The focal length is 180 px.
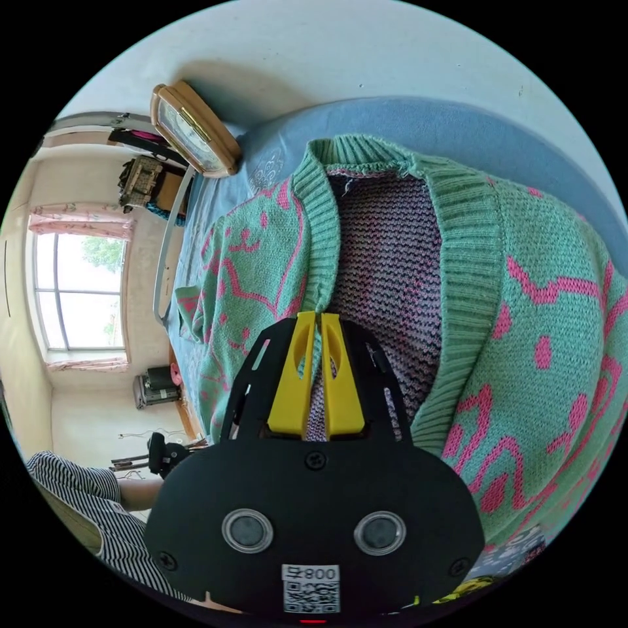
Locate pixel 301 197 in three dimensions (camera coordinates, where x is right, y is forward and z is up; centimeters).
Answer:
(-1.9, 20.3, 15.5)

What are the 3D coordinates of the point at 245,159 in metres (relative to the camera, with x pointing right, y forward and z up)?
(-0.215, 0.406, 0.482)

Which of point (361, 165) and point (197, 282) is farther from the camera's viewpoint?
point (197, 282)

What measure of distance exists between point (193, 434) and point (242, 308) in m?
4.79

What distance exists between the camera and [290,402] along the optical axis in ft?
0.22

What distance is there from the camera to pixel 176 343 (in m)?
0.78

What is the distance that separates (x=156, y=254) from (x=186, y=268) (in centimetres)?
279.9

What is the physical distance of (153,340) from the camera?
2.97 m

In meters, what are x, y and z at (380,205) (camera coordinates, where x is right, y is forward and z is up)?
(0.070, 0.173, 0.125)

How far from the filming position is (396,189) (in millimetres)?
157

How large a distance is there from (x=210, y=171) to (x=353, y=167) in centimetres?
75.3

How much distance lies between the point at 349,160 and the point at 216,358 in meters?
0.40

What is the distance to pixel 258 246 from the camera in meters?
0.27

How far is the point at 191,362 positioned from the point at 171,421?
445.7 cm

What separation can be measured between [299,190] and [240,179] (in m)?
0.38

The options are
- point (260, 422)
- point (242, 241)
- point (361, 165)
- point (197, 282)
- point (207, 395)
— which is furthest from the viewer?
point (197, 282)

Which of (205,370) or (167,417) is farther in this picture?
(167,417)

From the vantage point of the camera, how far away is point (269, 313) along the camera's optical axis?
9.95 inches

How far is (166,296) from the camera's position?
9.042 ft

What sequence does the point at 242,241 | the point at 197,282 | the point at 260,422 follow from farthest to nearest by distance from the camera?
the point at 197,282, the point at 242,241, the point at 260,422

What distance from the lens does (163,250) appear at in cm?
73.3

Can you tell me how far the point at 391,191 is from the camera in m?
0.16

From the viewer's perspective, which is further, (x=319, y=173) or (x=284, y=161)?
(x=284, y=161)
